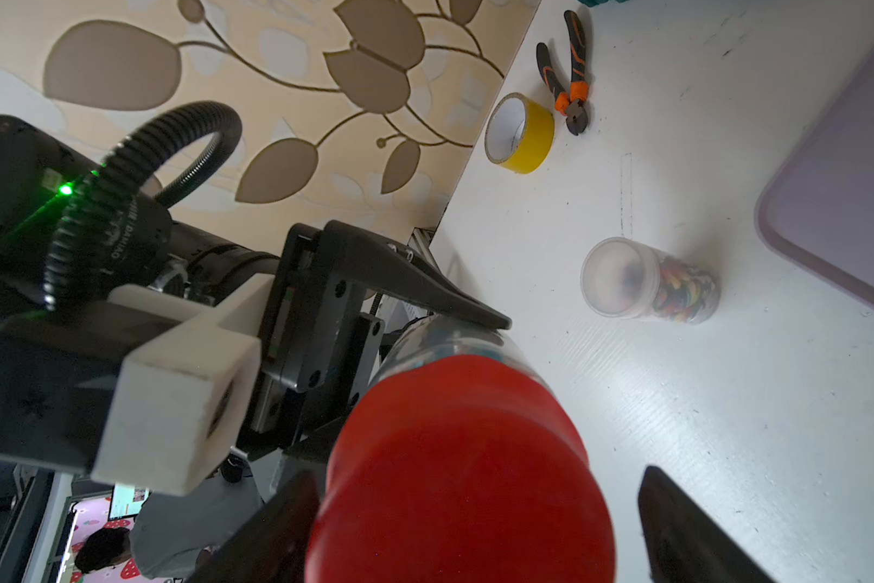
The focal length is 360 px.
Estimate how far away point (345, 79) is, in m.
0.568
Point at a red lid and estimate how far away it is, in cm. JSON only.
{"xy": [461, 523], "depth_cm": 6.6}
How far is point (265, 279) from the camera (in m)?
0.154
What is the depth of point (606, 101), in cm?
42.2
